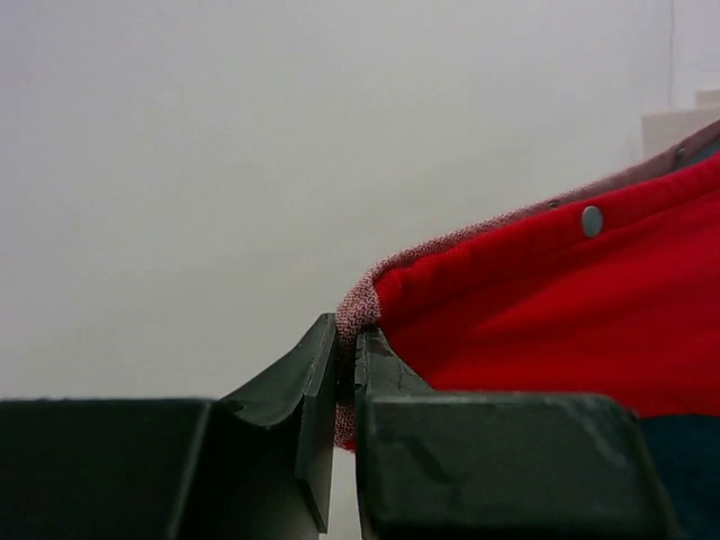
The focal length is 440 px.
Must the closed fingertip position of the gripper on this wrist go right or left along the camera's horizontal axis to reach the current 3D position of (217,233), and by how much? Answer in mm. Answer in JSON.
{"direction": "left", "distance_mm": 166}

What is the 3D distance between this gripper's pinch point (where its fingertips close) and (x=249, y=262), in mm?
418

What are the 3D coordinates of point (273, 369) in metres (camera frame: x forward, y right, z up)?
(0.097, -0.020, -0.021)

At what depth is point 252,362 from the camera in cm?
56.5

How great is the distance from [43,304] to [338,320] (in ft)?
1.460

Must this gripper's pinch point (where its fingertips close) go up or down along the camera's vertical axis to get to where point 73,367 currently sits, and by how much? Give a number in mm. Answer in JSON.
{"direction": "down", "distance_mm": 81}

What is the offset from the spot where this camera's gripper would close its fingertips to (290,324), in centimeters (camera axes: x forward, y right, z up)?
(43.3, -9.0, -4.8)

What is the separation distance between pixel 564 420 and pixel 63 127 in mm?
529

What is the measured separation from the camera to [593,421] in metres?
0.034

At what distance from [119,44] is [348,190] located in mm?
299

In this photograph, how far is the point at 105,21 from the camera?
0.432 metres

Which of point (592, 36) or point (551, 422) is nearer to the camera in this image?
point (551, 422)

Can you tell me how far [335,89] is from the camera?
56.1 cm

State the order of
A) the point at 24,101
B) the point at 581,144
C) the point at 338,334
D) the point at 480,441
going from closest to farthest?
the point at 480,441
the point at 338,334
the point at 24,101
the point at 581,144

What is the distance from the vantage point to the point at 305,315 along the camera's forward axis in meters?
0.592

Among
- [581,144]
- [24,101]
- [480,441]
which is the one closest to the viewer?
[480,441]

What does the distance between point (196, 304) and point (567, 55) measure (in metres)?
0.717

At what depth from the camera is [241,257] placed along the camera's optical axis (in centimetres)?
53.8

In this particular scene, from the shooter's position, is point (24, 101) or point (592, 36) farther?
point (592, 36)

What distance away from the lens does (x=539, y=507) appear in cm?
3.0

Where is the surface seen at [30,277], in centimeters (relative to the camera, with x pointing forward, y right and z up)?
(43.6, -33.3, -0.1)

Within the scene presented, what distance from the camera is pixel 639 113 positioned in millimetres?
871

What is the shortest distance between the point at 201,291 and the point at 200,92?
226 millimetres

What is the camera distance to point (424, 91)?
62.0 centimetres

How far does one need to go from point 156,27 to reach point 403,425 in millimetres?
546

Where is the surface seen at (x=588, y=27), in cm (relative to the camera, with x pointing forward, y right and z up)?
(75.2, 39.1, 43.0)

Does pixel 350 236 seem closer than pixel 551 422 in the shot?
No
